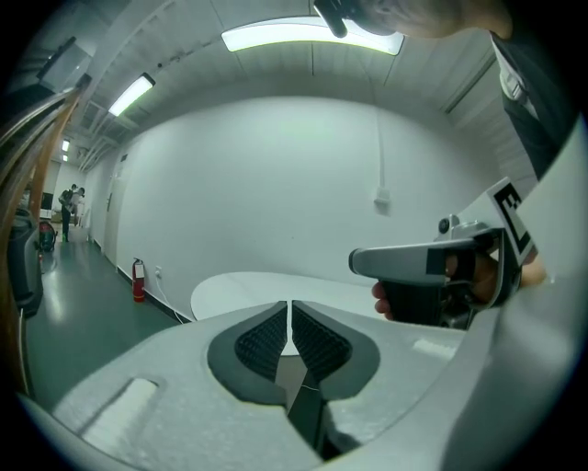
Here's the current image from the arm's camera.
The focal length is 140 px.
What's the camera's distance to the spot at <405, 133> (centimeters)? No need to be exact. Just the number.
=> 80
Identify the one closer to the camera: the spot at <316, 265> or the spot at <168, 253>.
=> spot at <316, 265>
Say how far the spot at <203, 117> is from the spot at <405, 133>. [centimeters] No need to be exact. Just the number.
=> 194
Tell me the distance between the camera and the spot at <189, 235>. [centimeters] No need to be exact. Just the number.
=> 100
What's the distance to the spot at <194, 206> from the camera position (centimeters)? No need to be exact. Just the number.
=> 100
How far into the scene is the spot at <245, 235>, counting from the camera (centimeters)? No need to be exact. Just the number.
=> 93
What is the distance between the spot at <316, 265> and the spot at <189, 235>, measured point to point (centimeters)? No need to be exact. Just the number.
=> 104
